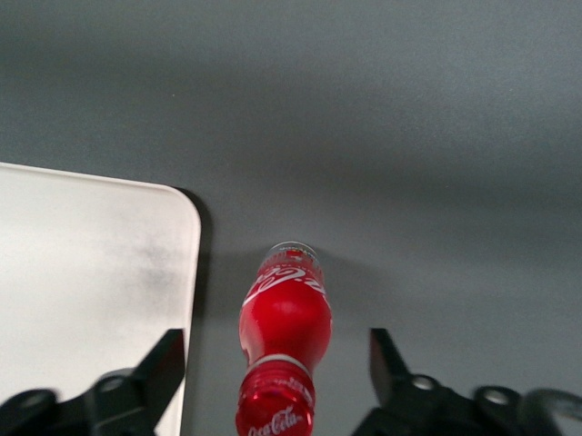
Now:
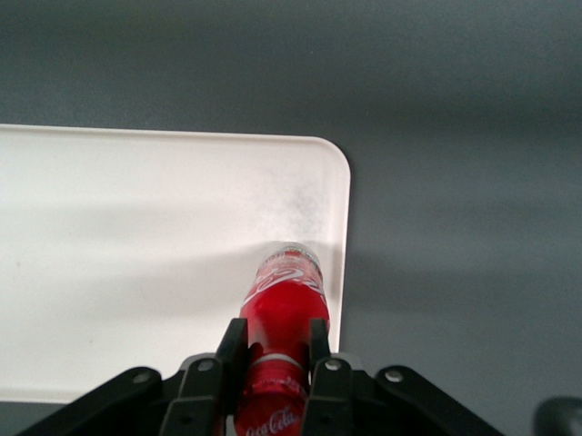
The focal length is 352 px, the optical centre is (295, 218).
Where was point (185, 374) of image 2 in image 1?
on the gripper
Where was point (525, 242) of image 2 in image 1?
[391, 314]
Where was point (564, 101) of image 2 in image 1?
[436, 171]
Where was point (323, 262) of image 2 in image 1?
[173, 316]
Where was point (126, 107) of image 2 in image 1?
out of view
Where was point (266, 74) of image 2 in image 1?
[122, 113]
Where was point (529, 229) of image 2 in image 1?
[396, 302]
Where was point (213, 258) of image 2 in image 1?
[56, 300]
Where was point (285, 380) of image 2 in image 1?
moved
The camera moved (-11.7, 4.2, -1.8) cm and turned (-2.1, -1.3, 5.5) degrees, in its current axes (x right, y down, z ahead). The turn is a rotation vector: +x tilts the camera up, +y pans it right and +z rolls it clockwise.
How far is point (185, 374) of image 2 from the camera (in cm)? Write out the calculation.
In image 1: it moves with the camera, so can't triangulate
Depth ≈ 10.4 cm
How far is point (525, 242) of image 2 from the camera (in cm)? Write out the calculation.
In image 1: (391, 314)
Lens distortion: small
With the camera's turn undone = (391, 314) rotated by (2.1, 1.3, -5.5) degrees = (407, 291)
Disparity in x = 407 − 525 = -118 px
Pixels from centre = 407 − 295 = 112 px
Depth = (focal length × move right − pixels from centre × move ahead) / disparity = (352 × (-11.7) − 112 × (-1.8)) / (-118) = (-4118.4 − (-201.6)) / (-118) = -3916.8 / (-118) = 33.2 cm
